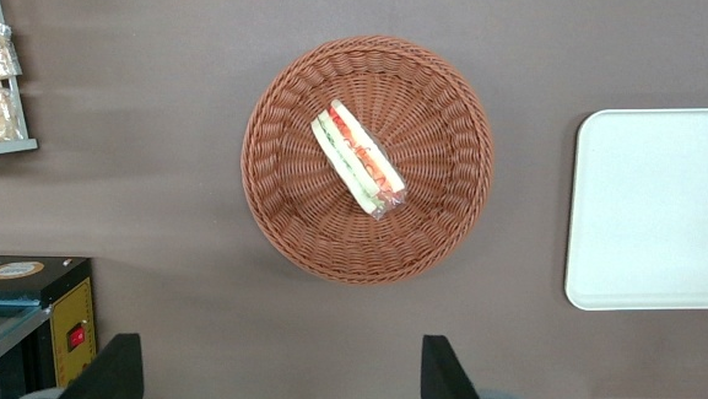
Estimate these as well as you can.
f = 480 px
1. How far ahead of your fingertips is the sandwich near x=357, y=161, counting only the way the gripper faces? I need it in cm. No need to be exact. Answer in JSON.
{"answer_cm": 36}
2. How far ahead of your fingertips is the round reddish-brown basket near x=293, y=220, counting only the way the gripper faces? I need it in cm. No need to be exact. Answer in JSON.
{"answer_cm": 44}
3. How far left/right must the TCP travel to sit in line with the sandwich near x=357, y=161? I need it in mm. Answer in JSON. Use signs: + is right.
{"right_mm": 53}
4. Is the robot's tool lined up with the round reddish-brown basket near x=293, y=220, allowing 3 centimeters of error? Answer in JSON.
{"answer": false}
